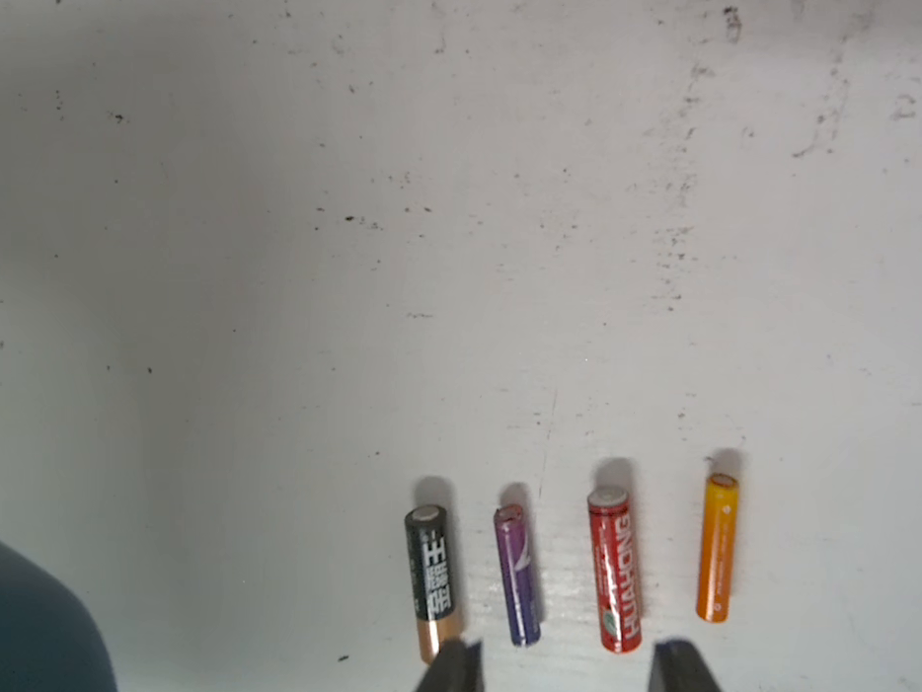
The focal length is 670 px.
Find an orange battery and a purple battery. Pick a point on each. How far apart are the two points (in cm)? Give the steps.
Orange battery: at (722, 490), depth ≈ 20.3 cm
Purple battery: at (511, 518), depth ≈ 21.6 cm
Offset in the image plane ≈ 6.6 cm
Depth offset = 21.6 - 20.3 = 1.3 cm
Distance = √(offset in the image plane² + depth offset²) = √(6.6² + 1.3²) = 6.7 cm
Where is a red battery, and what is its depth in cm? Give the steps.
Position in the image: (610, 518)
Edge pixels: (608, 487), (623, 652)
Span in pixels = √((623 - 608)² + (652 - 487)²) = 166 px
Actual span ≈ 5.0 cm
Distance from the camera = focal length · actual span / span in pixels = 670 · 5.0 / 166 = 20.2 cm
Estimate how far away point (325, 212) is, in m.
0.216
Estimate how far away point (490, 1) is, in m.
0.197
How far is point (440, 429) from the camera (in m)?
0.222
